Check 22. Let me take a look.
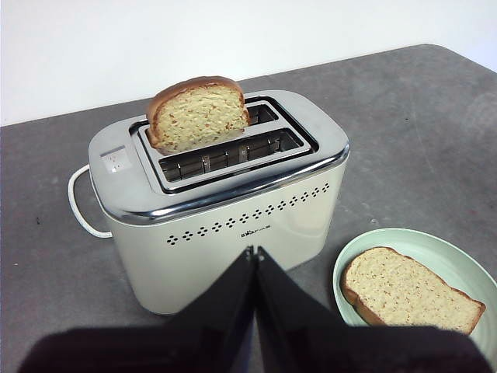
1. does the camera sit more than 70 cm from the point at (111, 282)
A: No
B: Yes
A: No
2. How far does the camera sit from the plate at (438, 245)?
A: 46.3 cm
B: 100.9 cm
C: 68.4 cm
A: 46.3 cm
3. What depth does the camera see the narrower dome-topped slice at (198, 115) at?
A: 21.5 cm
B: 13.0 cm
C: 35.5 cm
C: 35.5 cm
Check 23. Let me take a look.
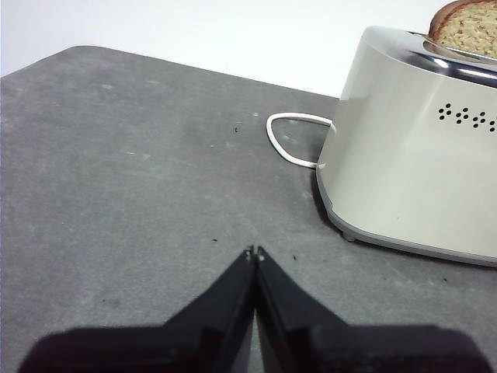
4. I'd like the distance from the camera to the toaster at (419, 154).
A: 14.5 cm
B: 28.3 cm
B: 28.3 cm
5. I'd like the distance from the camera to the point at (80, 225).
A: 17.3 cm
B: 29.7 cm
B: 29.7 cm
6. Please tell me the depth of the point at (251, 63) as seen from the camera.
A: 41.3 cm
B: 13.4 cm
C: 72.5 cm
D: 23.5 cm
C: 72.5 cm
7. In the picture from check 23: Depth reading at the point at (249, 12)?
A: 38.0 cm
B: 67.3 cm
B: 67.3 cm
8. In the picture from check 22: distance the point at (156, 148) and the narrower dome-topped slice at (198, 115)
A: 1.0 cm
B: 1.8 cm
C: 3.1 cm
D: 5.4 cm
D: 5.4 cm
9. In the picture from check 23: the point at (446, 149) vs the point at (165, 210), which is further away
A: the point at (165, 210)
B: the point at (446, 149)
A: the point at (165, 210)
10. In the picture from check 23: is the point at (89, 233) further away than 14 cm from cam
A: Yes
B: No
A: Yes
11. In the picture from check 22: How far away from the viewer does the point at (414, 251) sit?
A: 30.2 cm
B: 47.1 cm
B: 47.1 cm
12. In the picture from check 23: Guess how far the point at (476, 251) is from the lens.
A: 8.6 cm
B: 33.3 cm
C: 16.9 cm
B: 33.3 cm
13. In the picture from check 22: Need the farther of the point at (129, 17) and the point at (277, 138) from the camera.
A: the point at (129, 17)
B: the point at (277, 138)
A: the point at (129, 17)
